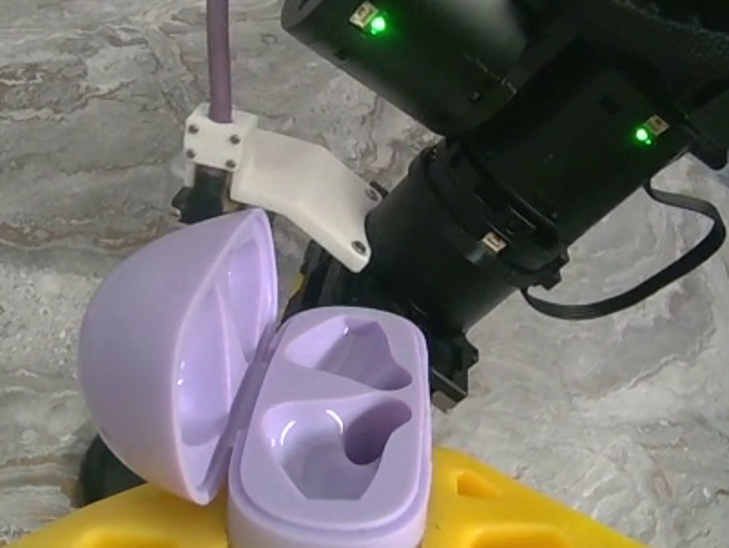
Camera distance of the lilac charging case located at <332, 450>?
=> about 3.1 in
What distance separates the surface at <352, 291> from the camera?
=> about 9.6 in
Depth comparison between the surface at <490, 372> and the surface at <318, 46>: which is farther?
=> the surface at <490, 372>
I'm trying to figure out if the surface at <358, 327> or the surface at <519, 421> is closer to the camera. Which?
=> the surface at <358, 327>
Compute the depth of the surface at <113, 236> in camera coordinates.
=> about 13.6 in
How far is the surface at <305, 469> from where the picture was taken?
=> about 3.0 in
